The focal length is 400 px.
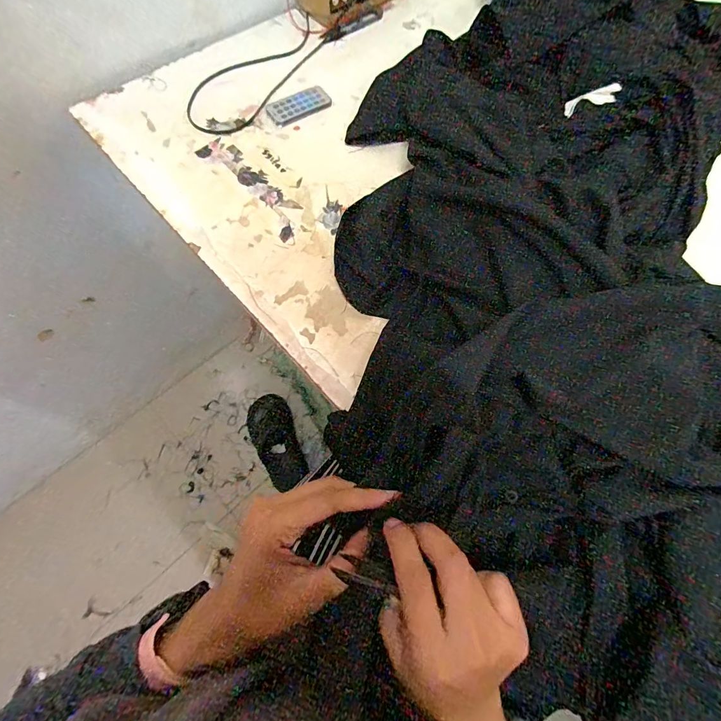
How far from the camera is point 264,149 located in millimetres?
497

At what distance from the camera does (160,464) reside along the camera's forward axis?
110.0 cm

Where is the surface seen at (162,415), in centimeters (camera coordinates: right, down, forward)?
(-53.7, 14.4, 114.8)

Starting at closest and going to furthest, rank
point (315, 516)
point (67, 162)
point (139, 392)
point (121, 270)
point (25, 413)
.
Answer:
point (315, 516)
point (67, 162)
point (121, 270)
point (25, 413)
point (139, 392)

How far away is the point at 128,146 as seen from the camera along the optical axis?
49.5 centimetres

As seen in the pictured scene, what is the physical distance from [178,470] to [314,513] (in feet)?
3.129

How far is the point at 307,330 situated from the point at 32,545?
1.221 meters

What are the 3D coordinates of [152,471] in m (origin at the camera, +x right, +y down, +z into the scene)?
(-0.532, 0.280, 1.095)

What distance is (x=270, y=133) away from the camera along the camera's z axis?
504mm

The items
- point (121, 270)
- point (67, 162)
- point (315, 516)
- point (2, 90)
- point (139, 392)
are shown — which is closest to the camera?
point (315, 516)

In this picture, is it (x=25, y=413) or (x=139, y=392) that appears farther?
(x=139, y=392)

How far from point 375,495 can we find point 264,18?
0.705 m

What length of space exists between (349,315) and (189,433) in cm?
87.1

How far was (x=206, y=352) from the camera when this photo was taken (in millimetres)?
1154

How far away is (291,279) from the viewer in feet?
1.442

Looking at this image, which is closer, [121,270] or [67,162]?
[67,162]

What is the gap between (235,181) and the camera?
0.484 meters

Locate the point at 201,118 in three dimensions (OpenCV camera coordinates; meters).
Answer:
(-0.207, -0.319, 0.513)

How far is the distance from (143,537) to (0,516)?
14.58 inches

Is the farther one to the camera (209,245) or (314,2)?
(314,2)

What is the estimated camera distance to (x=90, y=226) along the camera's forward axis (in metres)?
0.748

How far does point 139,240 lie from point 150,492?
0.638m

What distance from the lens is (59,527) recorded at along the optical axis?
3.888 ft
